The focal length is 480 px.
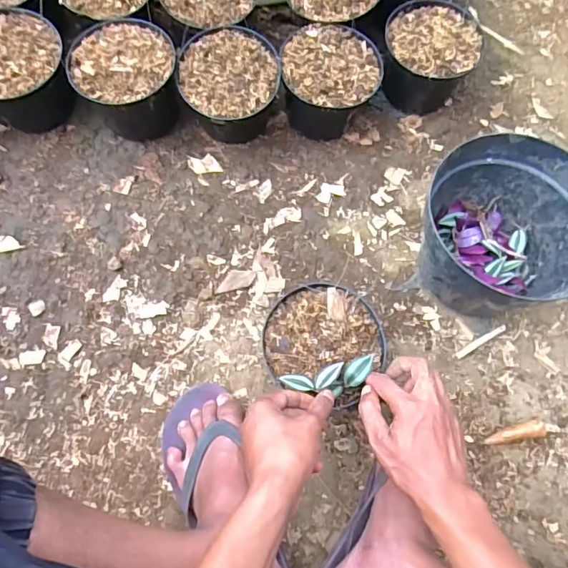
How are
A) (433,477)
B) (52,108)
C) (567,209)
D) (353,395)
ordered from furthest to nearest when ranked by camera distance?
(52,108), (567,209), (353,395), (433,477)

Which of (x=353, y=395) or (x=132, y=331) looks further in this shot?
(x=132, y=331)

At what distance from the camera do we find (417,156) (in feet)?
2.507

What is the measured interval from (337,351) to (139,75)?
460 mm

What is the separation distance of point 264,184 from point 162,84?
0.658 ft

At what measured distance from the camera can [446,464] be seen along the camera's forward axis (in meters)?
0.459

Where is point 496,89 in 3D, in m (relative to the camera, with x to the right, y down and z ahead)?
(0.360, -0.331, 0.810)

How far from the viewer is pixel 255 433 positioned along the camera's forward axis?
453 millimetres

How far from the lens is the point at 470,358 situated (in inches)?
26.33

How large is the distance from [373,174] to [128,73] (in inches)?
15.17

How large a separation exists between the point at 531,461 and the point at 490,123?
20.39 inches

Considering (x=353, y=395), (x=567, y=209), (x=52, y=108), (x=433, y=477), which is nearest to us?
(x=433, y=477)

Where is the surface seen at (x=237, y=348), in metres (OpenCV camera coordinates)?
(-0.064, 0.089, 0.659)

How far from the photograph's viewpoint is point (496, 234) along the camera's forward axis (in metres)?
0.676

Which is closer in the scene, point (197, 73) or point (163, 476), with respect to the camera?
point (163, 476)

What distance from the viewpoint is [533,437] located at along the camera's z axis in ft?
2.019

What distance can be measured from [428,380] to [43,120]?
0.662m

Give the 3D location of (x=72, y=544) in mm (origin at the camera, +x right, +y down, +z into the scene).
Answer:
(-163, 200, 367)

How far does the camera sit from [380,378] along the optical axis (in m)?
0.524

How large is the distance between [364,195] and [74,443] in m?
0.537

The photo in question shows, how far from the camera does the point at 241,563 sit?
339 millimetres

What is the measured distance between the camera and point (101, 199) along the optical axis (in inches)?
28.02

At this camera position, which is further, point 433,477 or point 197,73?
point 197,73
